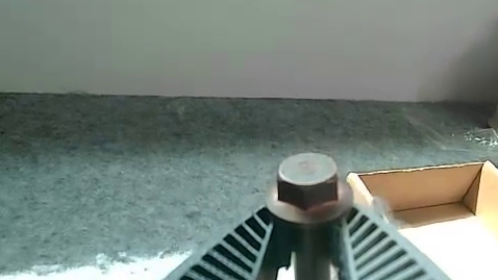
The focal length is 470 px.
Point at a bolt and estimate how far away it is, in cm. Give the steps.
Position in the image: (308, 183)
Edge pixels: (277, 181), (338, 181)
Span in the image = 338 - 277 = 61 px
Physical span: about 1.5 cm
Distance from the camera = focal length * physical span / span in the image = 470 * 1.5 / 61 = 11.6 cm
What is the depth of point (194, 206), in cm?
35.6
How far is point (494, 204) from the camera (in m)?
0.416
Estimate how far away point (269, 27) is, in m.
0.475
